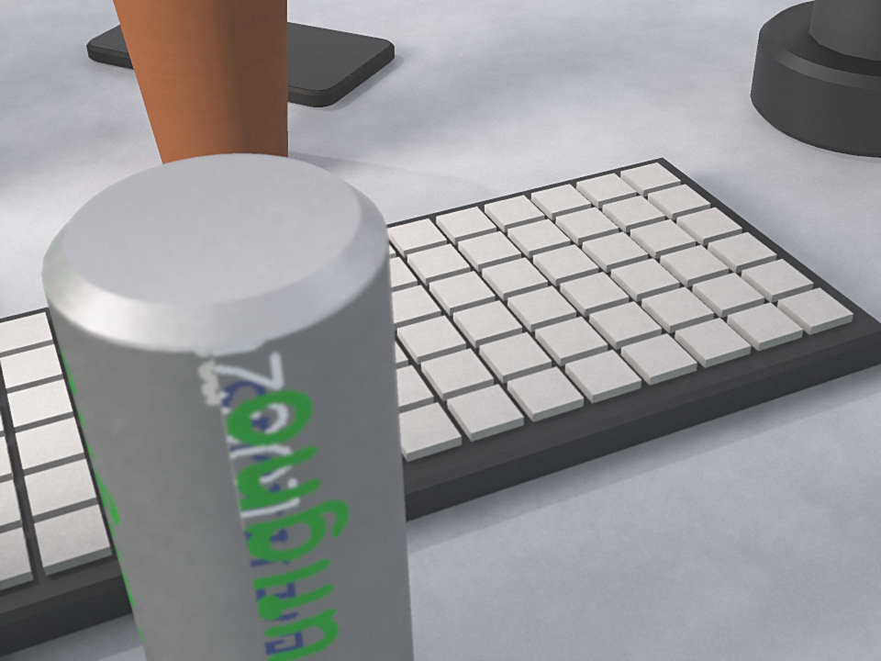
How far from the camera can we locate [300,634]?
7.62 inches

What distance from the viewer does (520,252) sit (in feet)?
1.260

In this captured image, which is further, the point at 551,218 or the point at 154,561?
the point at 551,218

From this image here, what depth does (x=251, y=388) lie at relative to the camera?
0.529ft

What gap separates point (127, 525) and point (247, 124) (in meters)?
0.273

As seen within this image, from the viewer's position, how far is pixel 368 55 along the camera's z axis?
0.547 m

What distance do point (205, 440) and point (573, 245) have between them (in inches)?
9.43

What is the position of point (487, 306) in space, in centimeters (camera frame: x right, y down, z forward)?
(1.5, -0.8, 35.9)

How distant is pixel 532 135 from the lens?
19.39 inches

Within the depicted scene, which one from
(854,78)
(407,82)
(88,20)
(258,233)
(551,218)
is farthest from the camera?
(88,20)

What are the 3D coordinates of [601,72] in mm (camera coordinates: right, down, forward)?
(77, -124, 545)

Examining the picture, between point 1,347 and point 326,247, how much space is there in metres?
0.216

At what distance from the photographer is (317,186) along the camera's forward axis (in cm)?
18.3

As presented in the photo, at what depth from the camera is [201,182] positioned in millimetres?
185

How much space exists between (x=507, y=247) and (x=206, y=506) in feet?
0.749

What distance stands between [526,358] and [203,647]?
0.163 m

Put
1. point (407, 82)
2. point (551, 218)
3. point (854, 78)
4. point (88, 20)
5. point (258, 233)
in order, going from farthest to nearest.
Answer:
point (88, 20)
point (407, 82)
point (854, 78)
point (551, 218)
point (258, 233)

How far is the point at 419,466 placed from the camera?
30.4 cm

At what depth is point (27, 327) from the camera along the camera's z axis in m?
0.356

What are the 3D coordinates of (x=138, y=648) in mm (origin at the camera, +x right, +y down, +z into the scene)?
(-73, 77, 275)

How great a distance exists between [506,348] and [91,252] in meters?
0.188

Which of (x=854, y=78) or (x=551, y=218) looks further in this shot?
(x=854, y=78)

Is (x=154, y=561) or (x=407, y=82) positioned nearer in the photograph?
(x=154, y=561)
